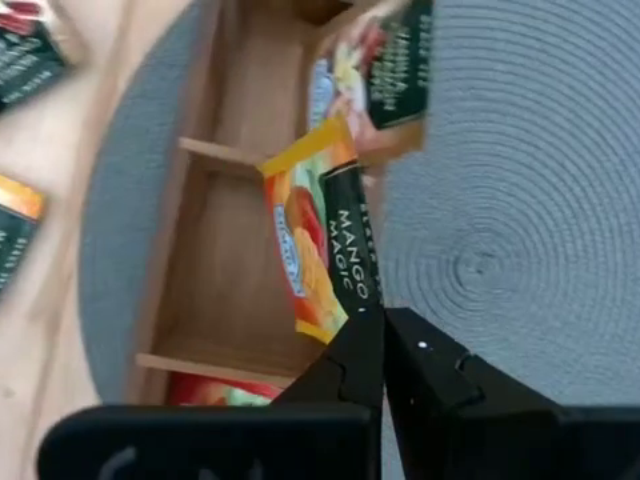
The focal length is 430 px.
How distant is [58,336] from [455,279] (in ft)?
0.604

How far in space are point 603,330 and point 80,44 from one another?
287 millimetres

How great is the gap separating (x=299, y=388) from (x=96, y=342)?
0.541ft

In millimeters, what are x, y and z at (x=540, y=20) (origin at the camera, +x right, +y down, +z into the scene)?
(114, -113, 217)

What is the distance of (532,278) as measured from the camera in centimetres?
21.2

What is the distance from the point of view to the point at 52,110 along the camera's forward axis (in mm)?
201

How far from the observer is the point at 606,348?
21.3 centimetres

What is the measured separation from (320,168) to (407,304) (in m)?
0.100

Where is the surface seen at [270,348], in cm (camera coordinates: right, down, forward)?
(-2.2, 4.8, 19.5)

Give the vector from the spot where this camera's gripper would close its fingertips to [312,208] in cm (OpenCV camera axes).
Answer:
(-1.8, -2.9, 3.0)

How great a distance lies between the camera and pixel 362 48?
16.4cm

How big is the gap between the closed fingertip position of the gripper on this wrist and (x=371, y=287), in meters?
0.015

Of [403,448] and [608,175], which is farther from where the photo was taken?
[608,175]

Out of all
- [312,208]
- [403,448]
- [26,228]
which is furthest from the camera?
[26,228]

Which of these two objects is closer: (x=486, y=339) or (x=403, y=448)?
(x=403, y=448)

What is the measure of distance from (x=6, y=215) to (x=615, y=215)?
0.951 ft

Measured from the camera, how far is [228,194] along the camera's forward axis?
0.199m

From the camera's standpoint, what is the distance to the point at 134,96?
0.202 metres

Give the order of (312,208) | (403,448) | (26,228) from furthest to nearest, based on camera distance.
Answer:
(26,228) > (312,208) > (403,448)

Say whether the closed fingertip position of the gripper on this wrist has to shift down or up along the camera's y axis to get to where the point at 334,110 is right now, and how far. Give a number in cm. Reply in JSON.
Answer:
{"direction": "up", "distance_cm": 7.1}

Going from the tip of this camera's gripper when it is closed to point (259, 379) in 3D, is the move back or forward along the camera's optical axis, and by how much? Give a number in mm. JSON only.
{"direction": "forward", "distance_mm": 50}

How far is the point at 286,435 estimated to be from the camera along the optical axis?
0.119ft

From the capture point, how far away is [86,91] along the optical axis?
0.202 metres

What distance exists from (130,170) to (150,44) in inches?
2.34

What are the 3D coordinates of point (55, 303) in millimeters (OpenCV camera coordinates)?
(-117, 28, 197)

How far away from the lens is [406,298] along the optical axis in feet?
0.683
